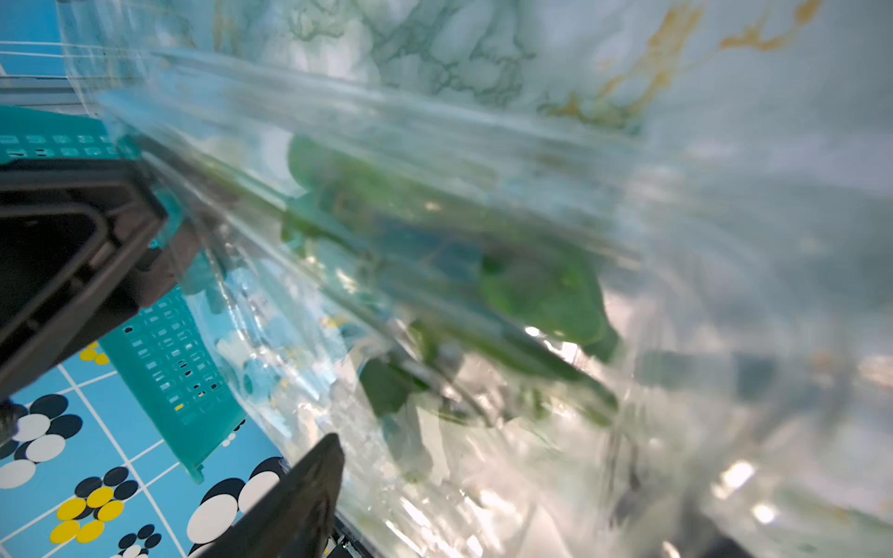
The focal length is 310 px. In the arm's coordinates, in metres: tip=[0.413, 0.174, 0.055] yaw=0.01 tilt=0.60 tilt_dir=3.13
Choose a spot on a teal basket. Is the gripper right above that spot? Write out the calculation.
Teal basket: pixel (156, 351)
Where the gripper would land: (524, 365)
Gap right in the picture ≈ -0.302 m
Gap up in the picture ≈ -0.086 m (measured parallel to the ground, though from here the point appears above the landing spot)
Picture right, in the arm's axes = (cos(yaw), sin(yaw)) = (cos(0.01), sin(0.01)) = (1.000, 0.010)
Picture up, in the arm's axes = (-sin(yaw), cos(yaw)) = (-0.010, 1.000)
Move = gap right × picture right + gap up × picture up = -0.302 × (1.000, 0.010) + (-0.086) × (-0.010, 1.000) = (-0.301, -0.089) m
Target = tip + move = (0.413, 0.174) + (-0.301, -0.089) = (0.112, 0.085) m
Length of the move = √((-0.301)² + (-0.089)²) = 0.314 m
Lined up (within 0.02 m)? 0.314 ≥ 0.02, so no
